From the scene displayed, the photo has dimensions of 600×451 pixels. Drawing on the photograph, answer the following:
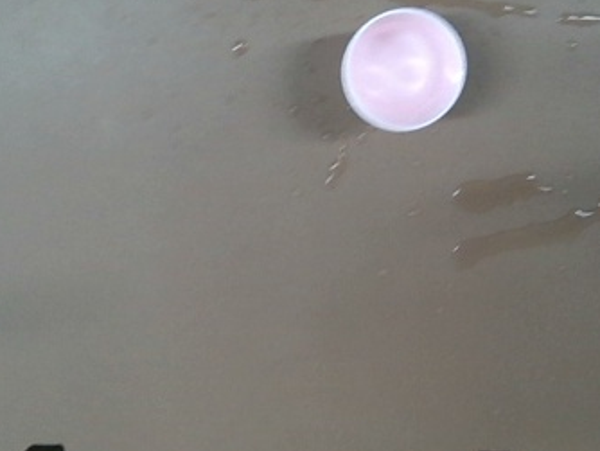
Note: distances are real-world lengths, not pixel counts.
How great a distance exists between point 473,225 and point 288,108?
0.568ft

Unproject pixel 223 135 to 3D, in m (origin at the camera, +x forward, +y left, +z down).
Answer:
(0.542, 0.059, -0.069)

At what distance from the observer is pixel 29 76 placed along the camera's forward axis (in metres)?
0.535

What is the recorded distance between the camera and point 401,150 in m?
0.539

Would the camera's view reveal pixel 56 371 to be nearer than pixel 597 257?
No

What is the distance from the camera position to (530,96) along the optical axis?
1.720 feet

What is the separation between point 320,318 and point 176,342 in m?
0.123

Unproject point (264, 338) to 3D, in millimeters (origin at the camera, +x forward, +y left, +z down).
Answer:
(585, 29, 95)

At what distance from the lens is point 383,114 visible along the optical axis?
47.2cm

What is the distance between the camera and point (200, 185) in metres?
0.553

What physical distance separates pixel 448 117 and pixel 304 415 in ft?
0.919

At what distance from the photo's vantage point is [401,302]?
572 mm

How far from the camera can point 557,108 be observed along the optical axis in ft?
1.725

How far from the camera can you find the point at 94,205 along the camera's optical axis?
1.838 feet

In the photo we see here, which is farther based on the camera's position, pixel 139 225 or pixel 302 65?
pixel 139 225

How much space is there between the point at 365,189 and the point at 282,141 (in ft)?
0.246
